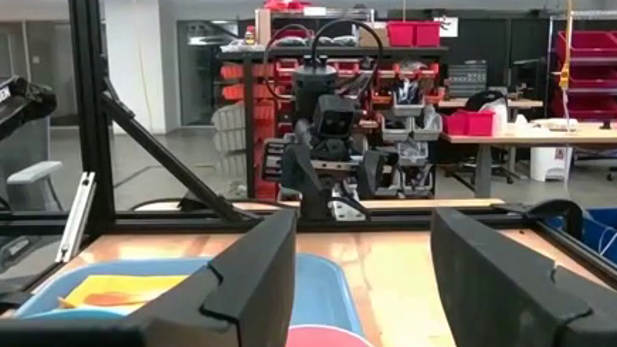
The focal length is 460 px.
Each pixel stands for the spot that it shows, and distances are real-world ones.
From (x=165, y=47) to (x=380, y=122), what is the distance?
150.11 inches

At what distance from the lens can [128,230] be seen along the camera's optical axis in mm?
770

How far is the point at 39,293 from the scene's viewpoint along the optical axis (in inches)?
20.29

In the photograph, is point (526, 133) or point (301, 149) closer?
point (301, 149)

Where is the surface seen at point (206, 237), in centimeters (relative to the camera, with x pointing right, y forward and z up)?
(-16.3, 74.7, -10.2)

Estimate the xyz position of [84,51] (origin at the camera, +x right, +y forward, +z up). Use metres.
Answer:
(-0.347, 0.705, 0.189)

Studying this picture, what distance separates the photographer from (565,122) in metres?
2.636

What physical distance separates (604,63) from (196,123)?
14.046ft

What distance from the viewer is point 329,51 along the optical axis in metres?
2.274

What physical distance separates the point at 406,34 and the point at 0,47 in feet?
15.894

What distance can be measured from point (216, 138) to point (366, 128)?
105.4cm

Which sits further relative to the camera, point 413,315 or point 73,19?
point 73,19

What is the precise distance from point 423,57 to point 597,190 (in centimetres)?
235.9

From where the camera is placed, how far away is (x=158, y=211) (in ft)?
2.701

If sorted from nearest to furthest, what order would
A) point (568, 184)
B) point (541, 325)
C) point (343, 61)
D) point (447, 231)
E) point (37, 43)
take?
point (541, 325) → point (447, 231) → point (343, 61) → point (568, 184) → point (37, 43)

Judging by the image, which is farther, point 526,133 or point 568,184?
point 568,184

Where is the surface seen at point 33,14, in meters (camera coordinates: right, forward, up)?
(-3.033, 4.981, 1.752)

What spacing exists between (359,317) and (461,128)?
200.8cm

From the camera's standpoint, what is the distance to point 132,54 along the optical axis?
5.227 m

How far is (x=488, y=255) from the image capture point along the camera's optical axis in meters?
0.079

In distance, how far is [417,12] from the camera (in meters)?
4.836

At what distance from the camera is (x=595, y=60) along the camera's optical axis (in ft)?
12.850

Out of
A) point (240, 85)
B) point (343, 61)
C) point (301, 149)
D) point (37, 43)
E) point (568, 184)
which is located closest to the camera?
point (301, 149)
